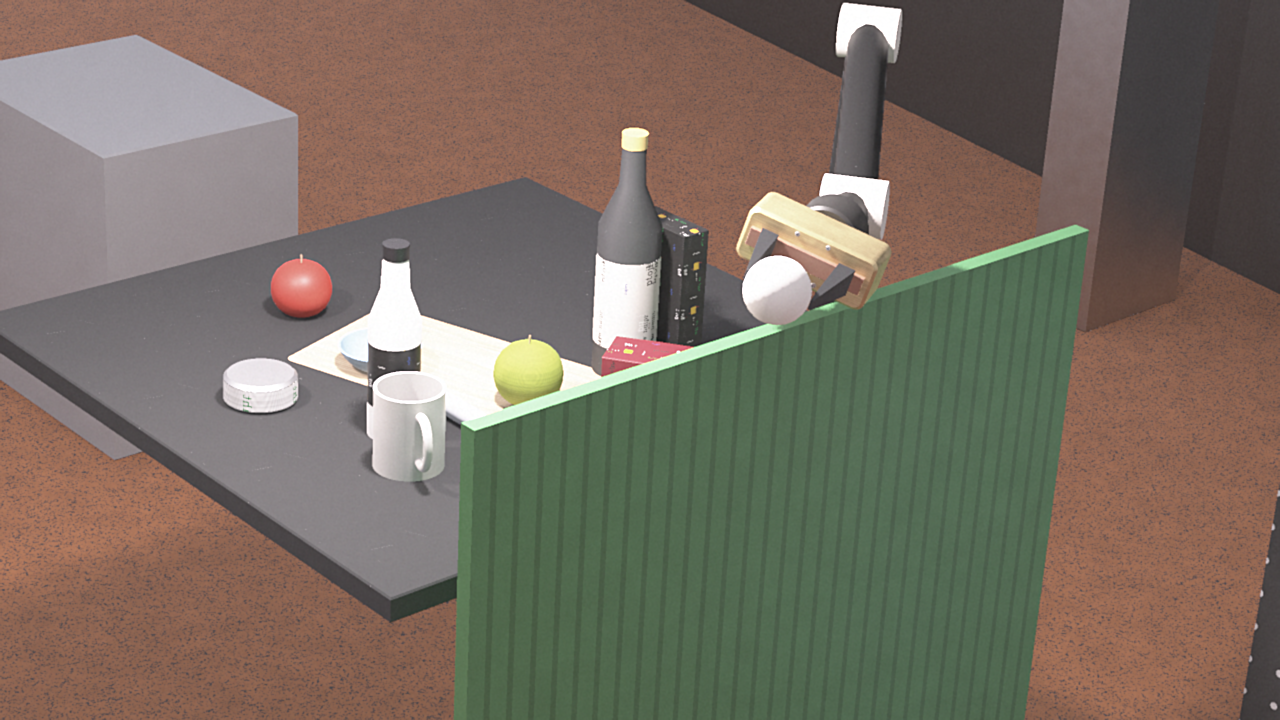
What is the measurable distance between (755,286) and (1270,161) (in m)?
3.406

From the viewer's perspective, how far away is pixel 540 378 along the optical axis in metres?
3.035

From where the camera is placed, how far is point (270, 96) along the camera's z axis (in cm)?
657.8

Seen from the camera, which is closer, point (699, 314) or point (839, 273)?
point (839, 273)

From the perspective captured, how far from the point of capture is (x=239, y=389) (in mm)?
3012

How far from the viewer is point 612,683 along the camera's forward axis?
8.923ft

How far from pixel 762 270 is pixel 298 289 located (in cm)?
87.1

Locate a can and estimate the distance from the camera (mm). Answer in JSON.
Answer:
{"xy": [260, 386], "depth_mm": 3011}

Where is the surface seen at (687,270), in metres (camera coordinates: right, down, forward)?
(0.056, -0.106, 3.141)

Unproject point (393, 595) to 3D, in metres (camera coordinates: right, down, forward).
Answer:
(-0.249, 0.238, 2.667)

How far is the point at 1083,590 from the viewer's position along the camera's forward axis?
177.45 inches

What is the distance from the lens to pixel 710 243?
584.6 centimetres

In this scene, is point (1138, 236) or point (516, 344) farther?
point (1138, 236)

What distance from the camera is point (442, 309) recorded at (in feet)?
10.896

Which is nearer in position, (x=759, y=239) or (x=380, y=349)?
(x=759, y=239)

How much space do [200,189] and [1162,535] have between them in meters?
1.813

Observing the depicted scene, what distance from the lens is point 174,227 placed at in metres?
4.661

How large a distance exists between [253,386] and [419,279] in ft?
1.457
